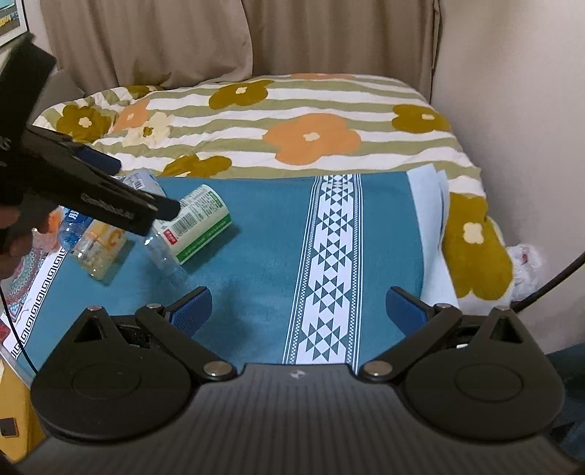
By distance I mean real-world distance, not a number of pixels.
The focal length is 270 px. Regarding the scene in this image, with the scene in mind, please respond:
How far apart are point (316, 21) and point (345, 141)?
779 mm

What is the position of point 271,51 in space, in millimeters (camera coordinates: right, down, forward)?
(-125, -878, 1158)

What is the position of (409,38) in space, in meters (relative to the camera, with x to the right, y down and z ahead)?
(0.550, -0.920, 1.012)

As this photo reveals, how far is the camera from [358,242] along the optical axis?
31.5 cm

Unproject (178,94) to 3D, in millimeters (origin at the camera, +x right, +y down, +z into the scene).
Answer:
(-550, -618, 1079)

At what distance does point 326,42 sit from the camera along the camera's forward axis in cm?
110.2

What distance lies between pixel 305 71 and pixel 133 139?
34.96 inches

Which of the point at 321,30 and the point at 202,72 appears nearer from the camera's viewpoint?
the point at 321,30

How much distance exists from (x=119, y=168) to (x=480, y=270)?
54.7 cm

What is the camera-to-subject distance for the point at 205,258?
1.035 feet

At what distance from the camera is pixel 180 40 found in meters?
1.06

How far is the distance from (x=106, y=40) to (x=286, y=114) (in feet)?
4.15

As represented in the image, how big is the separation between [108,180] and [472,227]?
52.6 centimetres

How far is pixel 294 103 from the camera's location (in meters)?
0.91

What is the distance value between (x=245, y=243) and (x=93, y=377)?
0.928 feet

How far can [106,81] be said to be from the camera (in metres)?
1.18

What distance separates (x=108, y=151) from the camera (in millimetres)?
878

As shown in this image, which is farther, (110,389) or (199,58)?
(199,58)

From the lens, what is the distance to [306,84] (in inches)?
39.58

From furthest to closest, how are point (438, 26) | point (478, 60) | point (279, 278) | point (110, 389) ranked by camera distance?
1. point (438, 26)
2. point (478, 60)
3. point (279, 278)
4. point (110, 389)

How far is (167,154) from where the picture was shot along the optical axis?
2.693ft

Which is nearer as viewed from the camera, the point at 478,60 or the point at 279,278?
the point at 279,278

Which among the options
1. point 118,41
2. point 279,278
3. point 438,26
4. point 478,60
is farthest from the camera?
point 118,41
